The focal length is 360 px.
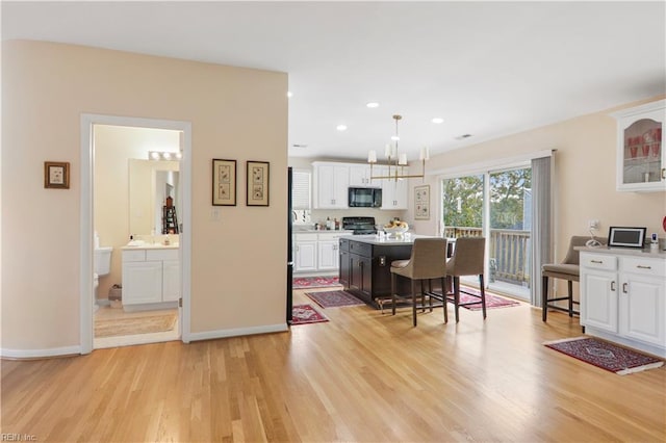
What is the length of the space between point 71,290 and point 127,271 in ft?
4.30

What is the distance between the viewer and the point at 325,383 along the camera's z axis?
2.54 meters

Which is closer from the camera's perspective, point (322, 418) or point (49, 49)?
point (322, 418)

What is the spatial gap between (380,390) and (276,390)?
0.70 m

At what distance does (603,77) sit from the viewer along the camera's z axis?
3.37 metres

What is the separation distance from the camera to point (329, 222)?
7.70 metres

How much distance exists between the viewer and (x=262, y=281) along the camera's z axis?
11.6ft

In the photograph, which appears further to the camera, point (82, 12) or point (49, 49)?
point (49, 49)

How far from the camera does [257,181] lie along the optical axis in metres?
3.49

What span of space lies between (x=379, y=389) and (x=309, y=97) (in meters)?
3.05

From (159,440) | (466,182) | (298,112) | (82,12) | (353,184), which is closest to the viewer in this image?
(159,440)

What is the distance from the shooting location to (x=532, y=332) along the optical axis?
3.74 m

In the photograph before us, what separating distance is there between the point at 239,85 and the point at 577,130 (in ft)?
13.3

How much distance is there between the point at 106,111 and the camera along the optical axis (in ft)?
10.1

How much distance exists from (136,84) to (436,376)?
3.41 metres

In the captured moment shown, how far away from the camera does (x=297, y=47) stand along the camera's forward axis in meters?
2.90

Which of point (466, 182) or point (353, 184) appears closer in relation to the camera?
point (466, 182)

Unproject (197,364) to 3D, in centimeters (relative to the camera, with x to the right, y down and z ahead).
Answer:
(-106, 112, 283)

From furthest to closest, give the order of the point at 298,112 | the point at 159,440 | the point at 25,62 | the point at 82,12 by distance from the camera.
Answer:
the point at 298,112 → the point at 25,62 → the point at 82,12 → the point at 159,440

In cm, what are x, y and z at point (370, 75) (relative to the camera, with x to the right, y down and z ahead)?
(36, -138, 341)

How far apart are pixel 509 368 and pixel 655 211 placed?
96.4 inches

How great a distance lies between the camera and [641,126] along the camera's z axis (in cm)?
349

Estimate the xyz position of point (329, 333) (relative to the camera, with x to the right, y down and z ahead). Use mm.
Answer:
(-37, 1123, 3635)
